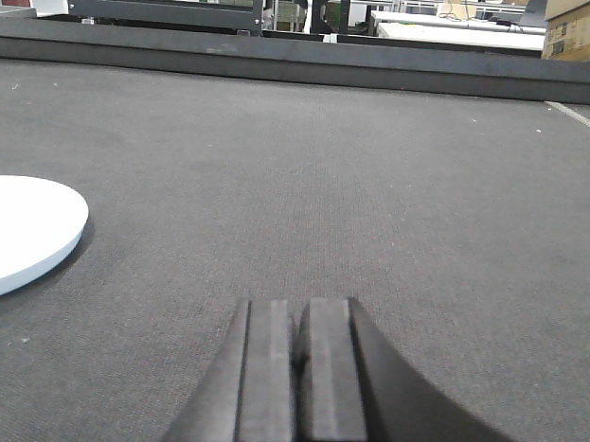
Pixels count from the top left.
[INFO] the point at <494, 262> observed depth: 407 millimetres.
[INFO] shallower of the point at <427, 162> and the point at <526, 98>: The point at <427, 162>.
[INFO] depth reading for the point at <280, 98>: 817 millimetres.
